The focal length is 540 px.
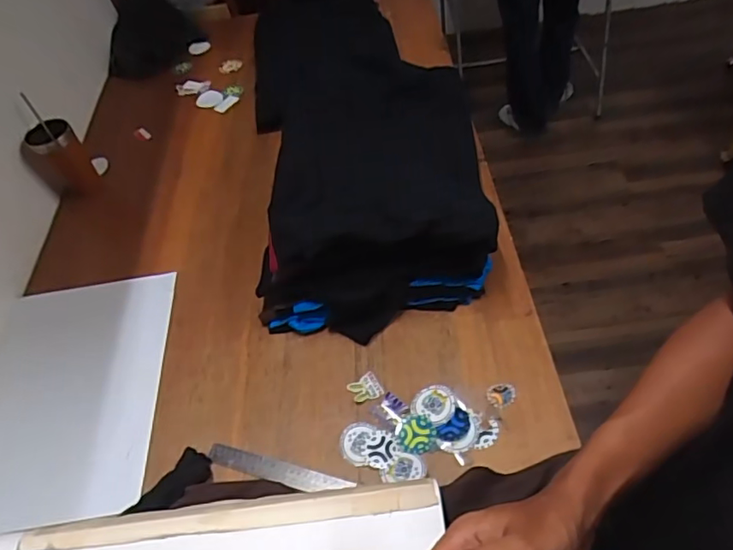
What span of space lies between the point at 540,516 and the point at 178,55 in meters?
1.457

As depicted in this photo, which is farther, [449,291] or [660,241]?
[660,241]

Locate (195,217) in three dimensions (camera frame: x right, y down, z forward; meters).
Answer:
(-0.336, -0.113, 1.096)

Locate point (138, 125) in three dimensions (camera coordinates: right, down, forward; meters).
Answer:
(-0.519, -0.344, 1.281)

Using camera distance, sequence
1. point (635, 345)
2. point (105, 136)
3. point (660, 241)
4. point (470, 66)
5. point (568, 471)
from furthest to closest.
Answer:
1. point (470, 66)
2. point (660, 241)
3. point (635, 345)
4. point (105, 136)
5. point (568, 471)

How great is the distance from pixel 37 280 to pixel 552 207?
1.673 m

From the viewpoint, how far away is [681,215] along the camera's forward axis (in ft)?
6.321

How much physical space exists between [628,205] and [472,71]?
918mm

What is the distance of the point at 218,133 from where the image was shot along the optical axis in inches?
49.58

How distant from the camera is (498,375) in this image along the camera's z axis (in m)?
0.797

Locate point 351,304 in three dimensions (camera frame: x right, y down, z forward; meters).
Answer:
(-0.022, 0.047, 0.863)

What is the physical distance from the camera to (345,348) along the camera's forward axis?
0.864 meters

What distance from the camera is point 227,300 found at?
93.3 cm

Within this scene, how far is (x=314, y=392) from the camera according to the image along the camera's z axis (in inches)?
32.48

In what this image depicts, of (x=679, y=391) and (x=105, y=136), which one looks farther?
(x=105, y=136)

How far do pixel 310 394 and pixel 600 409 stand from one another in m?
1.042

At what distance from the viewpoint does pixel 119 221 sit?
1.170m

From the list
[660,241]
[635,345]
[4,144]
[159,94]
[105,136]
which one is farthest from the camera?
[660,241]

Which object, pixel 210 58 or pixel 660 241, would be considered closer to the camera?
pixel 210 58

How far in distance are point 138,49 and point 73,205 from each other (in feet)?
1.828

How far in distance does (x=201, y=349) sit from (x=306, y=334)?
183 millimetres

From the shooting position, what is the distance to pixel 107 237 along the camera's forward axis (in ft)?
3.780

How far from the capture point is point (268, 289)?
2.773 ft
